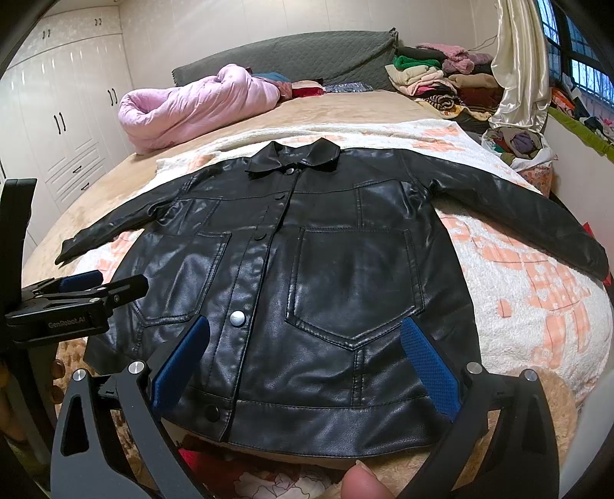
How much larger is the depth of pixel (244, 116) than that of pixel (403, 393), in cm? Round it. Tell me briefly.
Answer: Roughly 93 centimetres farther from the camera.
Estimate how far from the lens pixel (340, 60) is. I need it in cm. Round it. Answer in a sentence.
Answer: Pixel (340, 60) sits about 152 centimetres away.
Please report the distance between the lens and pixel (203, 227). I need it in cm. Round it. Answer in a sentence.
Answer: The camera is 34 centimetres from pixel (203, 227).
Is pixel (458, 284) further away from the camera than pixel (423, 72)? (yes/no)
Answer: No
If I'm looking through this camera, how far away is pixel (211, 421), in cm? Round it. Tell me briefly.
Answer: About 15 centimetres.
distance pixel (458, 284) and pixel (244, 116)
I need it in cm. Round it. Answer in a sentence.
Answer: They're about 125 centimetres apart.
